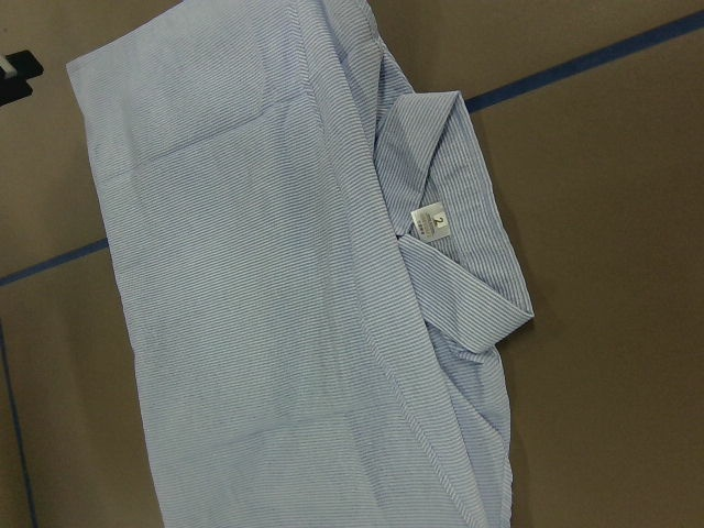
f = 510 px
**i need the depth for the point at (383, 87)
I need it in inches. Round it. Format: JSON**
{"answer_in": 15}

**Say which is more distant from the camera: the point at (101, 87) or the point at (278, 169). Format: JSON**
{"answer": "point at (101, 87)"}

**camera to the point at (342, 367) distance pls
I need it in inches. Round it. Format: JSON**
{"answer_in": 16}

